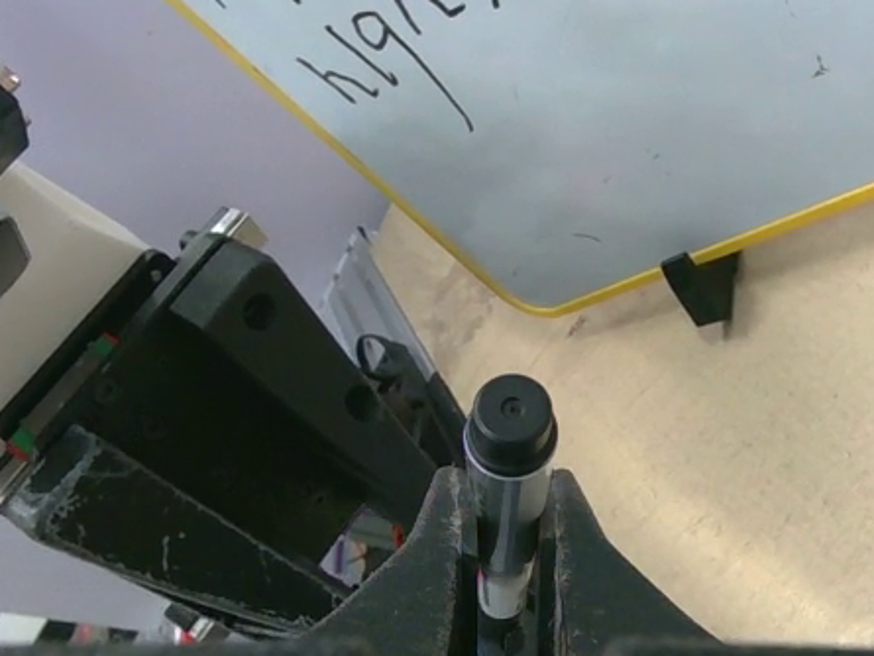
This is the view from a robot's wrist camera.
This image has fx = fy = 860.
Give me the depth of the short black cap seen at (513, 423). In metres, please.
Somewhere near 0.098 m.
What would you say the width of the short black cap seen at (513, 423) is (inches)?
0.4 in
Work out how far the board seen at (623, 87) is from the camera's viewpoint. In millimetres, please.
The camera is 291 mm from the board seen at (623, 87).
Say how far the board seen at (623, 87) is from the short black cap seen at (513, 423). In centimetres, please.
My estimate is 22.5 cm.
